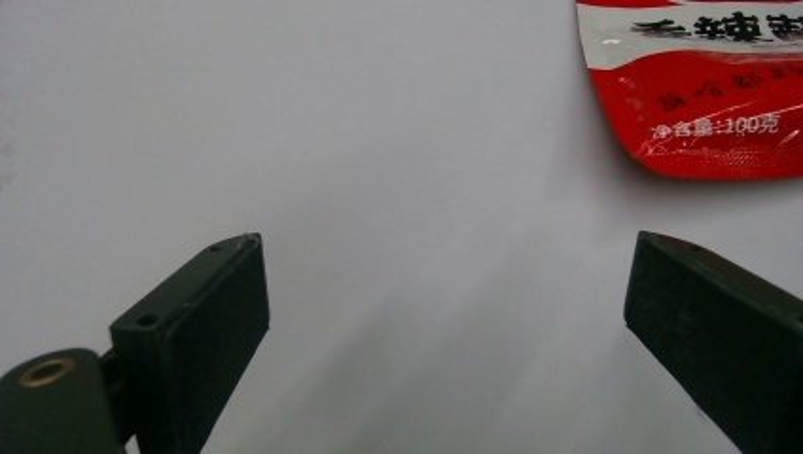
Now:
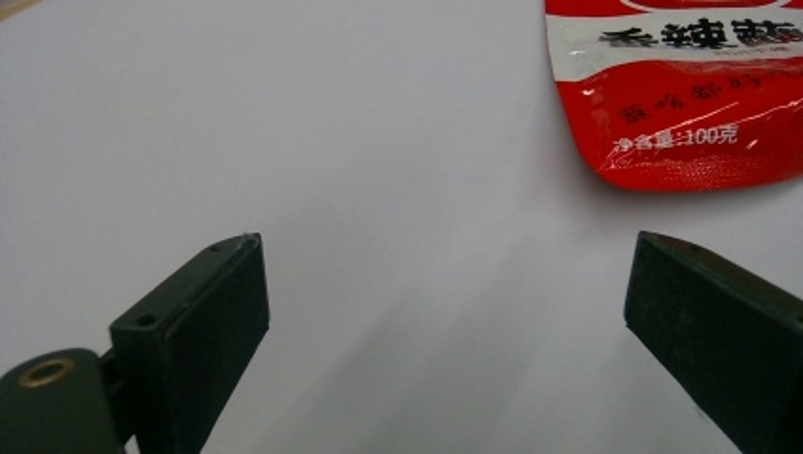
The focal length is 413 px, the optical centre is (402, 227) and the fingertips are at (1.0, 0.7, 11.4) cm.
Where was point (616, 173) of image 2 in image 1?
[653, 159]
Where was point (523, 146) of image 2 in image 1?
[554, 132]
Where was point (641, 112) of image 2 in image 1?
[678, 100]
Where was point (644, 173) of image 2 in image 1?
[682, 160]
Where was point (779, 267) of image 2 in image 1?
out of view
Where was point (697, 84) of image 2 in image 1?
[738, 73]
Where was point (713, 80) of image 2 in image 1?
[753, 70]
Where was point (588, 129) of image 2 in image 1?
[624, 116]
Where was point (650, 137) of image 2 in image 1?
[689, 124]
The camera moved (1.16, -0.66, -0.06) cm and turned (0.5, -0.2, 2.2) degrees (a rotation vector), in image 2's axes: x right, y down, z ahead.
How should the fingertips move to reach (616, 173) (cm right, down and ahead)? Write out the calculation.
Same point in image 1: (653, 159)
Lens distortion: small
With the camera's turn undone = (653, 159) rotated by (-0.5, 0.2, -2.2) degrees = (652, 153)
Shift in x = 652 - 616 = 36 px
Pixels from centre = 652 - 402 = 250 px
Depth = (focal length * move right - pixels from centre * move ahead) / shift = (413 * 1.16 - 250 * (-0.06)) / 36 = (479.08 - (-15)) / 36 = 494.08 / 36 = 13.7 cm
Right of the camera = (x - centre x) * depth / focal length = (616 - 402) * 13.7 / 413 = 7.1 cm
Down from the camera = (y - centre y) * depth / focal length = (173 - 227) * 13.7 / 413 = -1.8 cm
From the fingertips = (right, down, depth) - fingertips = (7.1, -1.8, 13.7) - (1.0, 0.7, 11.4) = (6.1, -2.5, 2.3) cm
Would the fingertips close on that exact spot? no
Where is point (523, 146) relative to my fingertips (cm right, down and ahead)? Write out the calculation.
Same point in image 1: (554, 132)
Lens distortion: small
With the camera's turn undone = (554, 132) rotated by (-0.5, 0.2, -2.2) degrees = (552, 130)
Shift in x = 552 - 523 = 29 px
Pixels from centre = 552 - 402 = 150 px
Depth = (focal length * move right - pixels from centre * move ahead) / shift = (413 * 1.16 - 150 * (-0.06)) / 29 = (479.08 - (-9)) / 29 = 488.08 / 29 = 16.8 cm
Right of the camera = (x - centre x) * depth / focal length = (523 - 402) * 16.8 / 413 = 4.9 cm
Down from the camera = (y - centre y) * depth / focal length = (146 - 227) * 16.8 / 413 = -3.3 cm
From the fingertips = (right, down, depth) - fingertips = (4.9, -3.3, 16.8) - (1.0, 0.7, 11.4) = (3.9, -4.0, 5.4) cm
Would the fingertips close on that exact spot? no
